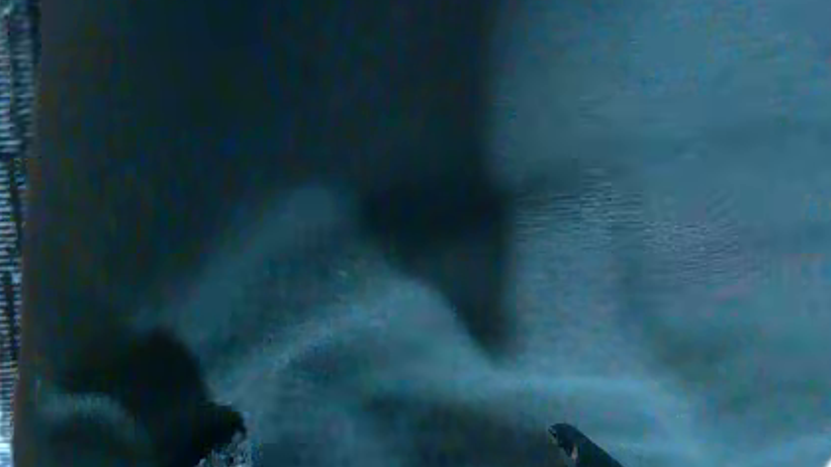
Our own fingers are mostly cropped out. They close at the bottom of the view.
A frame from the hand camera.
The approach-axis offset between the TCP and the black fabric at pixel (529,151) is 5.3 centimetres.
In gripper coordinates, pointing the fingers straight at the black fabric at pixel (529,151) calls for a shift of 2.8 centimetres right and 2.9 centimetres up.
